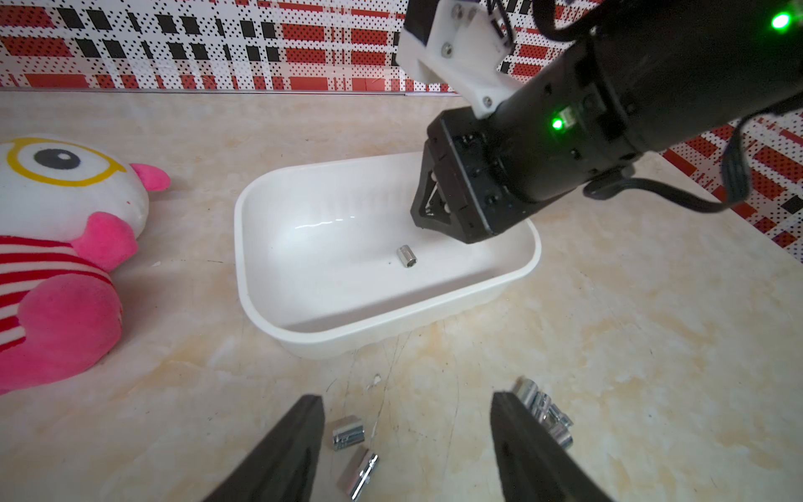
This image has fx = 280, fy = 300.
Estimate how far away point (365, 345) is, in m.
0.237
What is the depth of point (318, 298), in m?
0.254
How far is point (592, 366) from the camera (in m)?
0.258
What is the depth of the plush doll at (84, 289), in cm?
19.5
